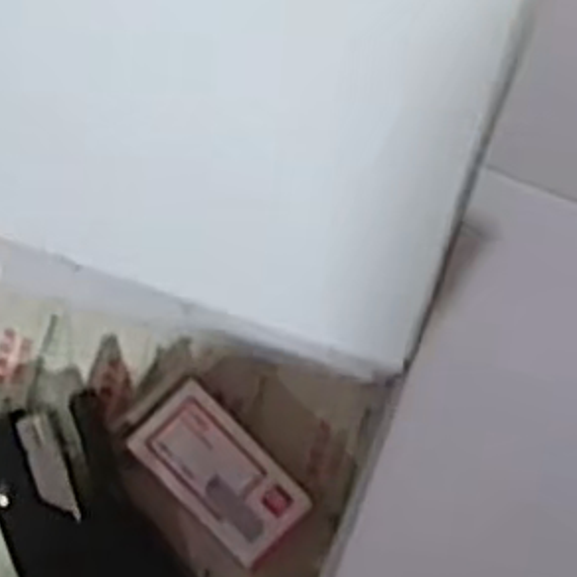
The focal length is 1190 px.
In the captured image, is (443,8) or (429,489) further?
(429,489)

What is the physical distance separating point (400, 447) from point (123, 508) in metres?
0.112

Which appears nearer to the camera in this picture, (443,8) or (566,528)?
(443,8)

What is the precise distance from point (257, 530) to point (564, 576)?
119mm

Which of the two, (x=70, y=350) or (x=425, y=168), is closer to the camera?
(x=425, y=168)

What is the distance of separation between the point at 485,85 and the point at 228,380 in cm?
20.3

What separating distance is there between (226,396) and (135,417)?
0.037 meters

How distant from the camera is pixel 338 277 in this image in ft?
1.058

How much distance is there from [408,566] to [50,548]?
138 millimetres

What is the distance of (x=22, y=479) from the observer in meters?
0.464

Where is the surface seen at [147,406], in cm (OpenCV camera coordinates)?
(-5.6, 4.6, 47.6)

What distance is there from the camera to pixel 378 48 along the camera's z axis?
320 millimetres

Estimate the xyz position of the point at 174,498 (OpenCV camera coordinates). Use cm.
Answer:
(-4.5, 8.4, 47.9)

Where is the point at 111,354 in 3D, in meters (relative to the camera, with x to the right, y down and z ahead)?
(-0.072, 0.027, 0.489)

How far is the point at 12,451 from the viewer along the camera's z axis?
46.6 cm

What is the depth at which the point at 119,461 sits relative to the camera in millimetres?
477

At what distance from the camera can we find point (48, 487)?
18.32 inches

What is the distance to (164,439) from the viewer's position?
0.470 meters

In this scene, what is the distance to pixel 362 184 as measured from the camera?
1.052 ft

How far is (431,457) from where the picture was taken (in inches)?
17.72

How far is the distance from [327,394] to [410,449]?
0.047 meters
